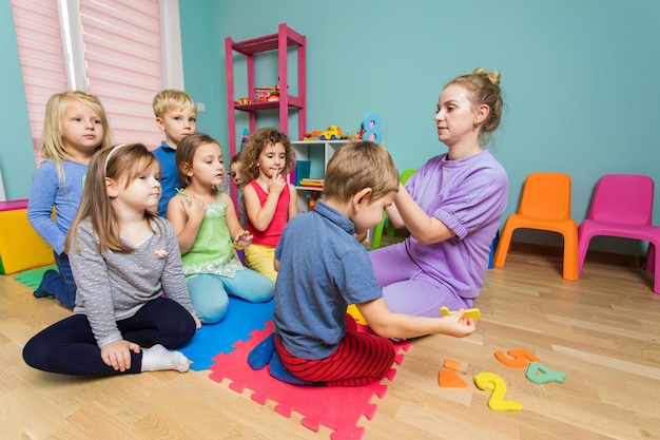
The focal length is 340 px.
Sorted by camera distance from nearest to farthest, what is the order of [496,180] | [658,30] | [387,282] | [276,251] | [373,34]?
[276,251] → [496,180] → [387,282] → [658,30] → [373,34]

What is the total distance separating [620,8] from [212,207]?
2.74 meters

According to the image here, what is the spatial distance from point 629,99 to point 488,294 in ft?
5.46

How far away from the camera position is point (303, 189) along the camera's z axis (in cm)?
309

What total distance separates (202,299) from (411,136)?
7.08 feet

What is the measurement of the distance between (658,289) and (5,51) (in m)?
4.14

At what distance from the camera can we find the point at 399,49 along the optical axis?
9.11 ft

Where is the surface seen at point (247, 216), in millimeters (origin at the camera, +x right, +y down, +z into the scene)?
(-439, -17, 1784)

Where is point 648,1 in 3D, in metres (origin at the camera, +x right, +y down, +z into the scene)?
(1.95, -1.33, 2.05)

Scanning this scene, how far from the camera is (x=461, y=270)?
1.29m

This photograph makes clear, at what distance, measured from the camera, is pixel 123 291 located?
111 centimetres

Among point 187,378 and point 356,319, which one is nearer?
point 187,378

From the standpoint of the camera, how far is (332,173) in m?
0.87

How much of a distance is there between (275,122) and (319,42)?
2.85ft

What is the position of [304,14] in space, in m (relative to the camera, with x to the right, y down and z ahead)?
(-0.24, -1.91, 3.13)

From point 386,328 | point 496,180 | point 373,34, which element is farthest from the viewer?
point 373,34

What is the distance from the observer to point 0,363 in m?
1.08

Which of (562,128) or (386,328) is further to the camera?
(562,128)

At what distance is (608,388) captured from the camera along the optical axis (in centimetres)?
103

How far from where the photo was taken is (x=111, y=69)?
2.90 meters

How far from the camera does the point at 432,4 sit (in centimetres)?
261

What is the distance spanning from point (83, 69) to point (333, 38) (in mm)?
2077
